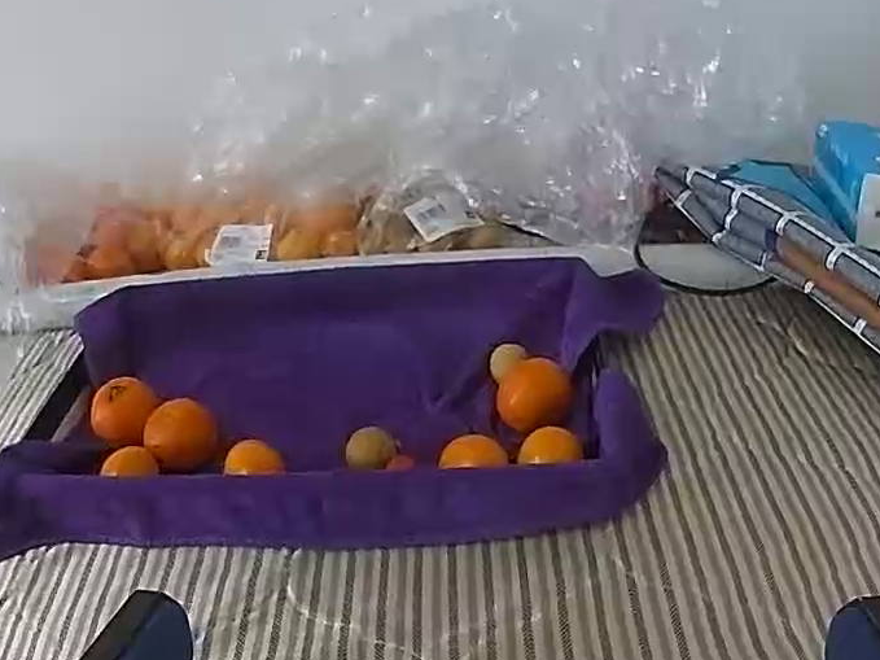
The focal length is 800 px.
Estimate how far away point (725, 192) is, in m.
0.520
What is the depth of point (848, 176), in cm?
53.1
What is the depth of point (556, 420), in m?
0.414
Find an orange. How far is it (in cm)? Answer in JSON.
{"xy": [533, 398], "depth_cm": 40.8}
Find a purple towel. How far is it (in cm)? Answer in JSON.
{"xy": [296, 357], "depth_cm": 50.0}
